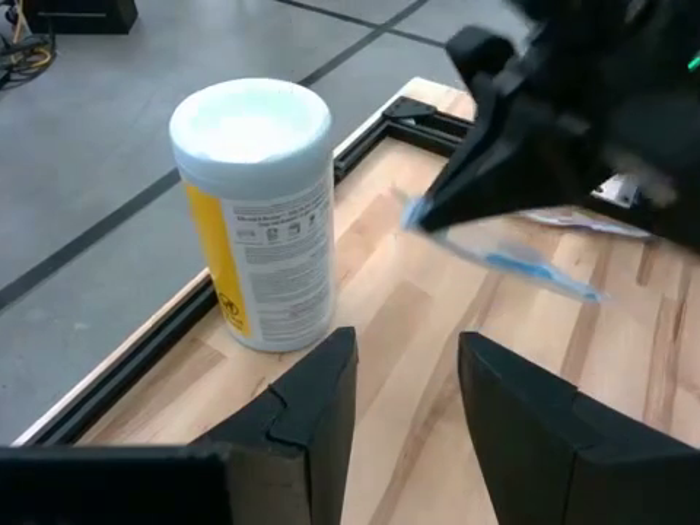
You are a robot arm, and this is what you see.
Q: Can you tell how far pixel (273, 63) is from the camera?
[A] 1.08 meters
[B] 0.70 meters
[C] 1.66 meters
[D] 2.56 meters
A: D
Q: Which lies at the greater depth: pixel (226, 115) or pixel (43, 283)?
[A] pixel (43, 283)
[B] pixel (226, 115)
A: A
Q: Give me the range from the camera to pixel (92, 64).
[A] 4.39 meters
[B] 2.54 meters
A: B
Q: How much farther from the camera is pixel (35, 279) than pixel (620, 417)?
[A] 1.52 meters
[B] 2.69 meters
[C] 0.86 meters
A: A
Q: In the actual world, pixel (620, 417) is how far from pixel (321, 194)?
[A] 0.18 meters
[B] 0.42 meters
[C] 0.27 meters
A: C
